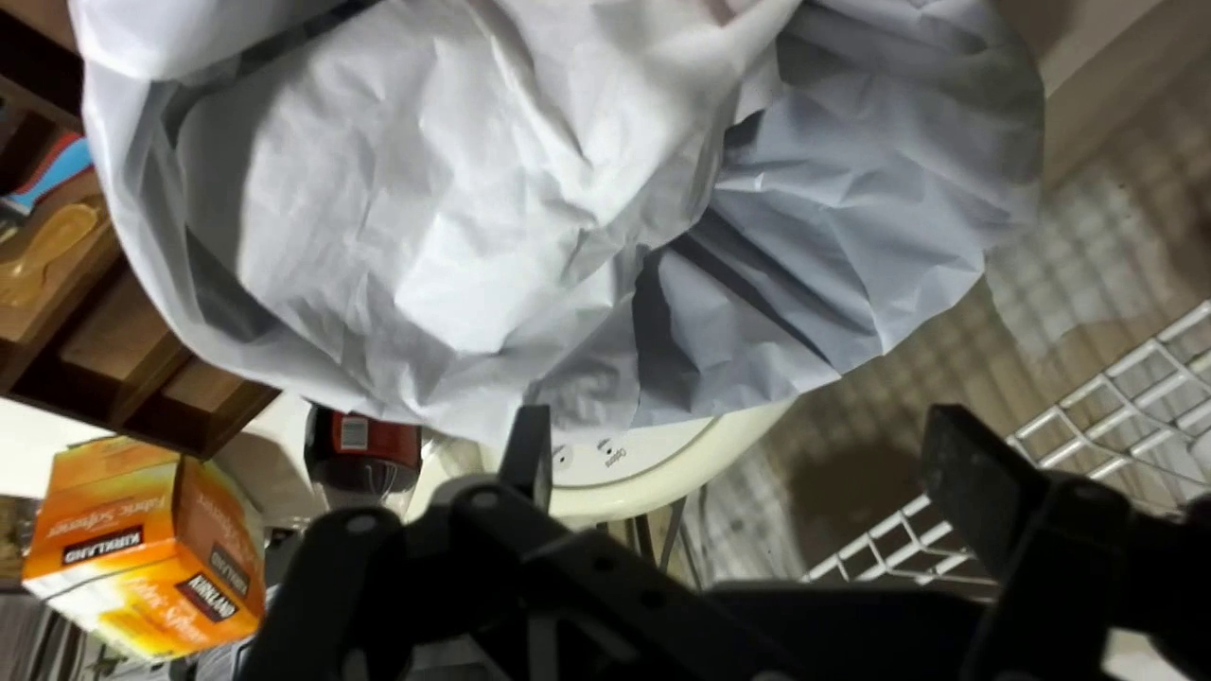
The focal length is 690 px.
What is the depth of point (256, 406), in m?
0.57
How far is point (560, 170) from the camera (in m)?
0.18
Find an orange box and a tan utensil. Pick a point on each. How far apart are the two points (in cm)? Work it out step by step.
Orange box: pixel (145, 564), depth ≈ 53.2 cm
Tan utensil: pixel (78, 218), depth ≈ 43.6 cm
Gap in the image plane ≈ 24.8 cm
Depth gap = 53.2 − 43.6 = 9.6 cm
Straight-line distance = √(gap in the image plane² + depth gap²) = √(24.8² + 9.6²) = 26.6 cm
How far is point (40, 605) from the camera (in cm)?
158.7
